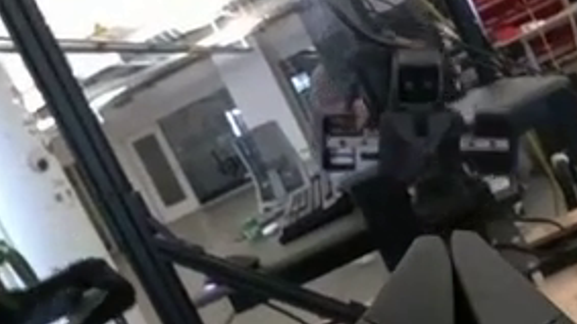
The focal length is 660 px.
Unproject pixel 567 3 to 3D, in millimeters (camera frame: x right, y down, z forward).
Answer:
(2026, -1154, 4569)

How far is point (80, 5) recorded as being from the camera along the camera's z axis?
15.201 feet

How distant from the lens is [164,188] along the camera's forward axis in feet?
15.476

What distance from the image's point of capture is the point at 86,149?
0.801m

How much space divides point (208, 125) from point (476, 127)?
13.790 feet

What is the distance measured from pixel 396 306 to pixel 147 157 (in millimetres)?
4748

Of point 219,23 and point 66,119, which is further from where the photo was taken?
point 219,23

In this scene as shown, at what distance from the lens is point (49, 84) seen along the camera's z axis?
79.7cm

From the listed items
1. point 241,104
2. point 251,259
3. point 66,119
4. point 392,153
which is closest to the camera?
point 392,153

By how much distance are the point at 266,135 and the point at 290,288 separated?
12.974 ft

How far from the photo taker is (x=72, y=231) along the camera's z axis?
13.849ft

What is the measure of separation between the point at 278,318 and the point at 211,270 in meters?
0.265

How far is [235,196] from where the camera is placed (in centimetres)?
472.8

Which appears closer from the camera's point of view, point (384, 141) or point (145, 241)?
point (384, 141)

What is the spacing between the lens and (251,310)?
112.5cm

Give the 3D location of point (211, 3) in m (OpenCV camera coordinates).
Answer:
(-0.530, -1.123, 4.765)

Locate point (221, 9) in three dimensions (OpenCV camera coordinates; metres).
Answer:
(-0.459, -1.083, 4.772)

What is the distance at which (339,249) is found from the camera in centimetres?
120.4

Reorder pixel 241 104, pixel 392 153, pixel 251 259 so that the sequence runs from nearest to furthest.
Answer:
1. pixel 392 153
2. pixel 251 259
3. pixel 241 104

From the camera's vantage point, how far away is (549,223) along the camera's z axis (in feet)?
2.780

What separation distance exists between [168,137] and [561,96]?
12.408 ft

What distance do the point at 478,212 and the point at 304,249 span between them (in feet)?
1.693

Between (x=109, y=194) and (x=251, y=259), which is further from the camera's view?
(x=251, y=259)
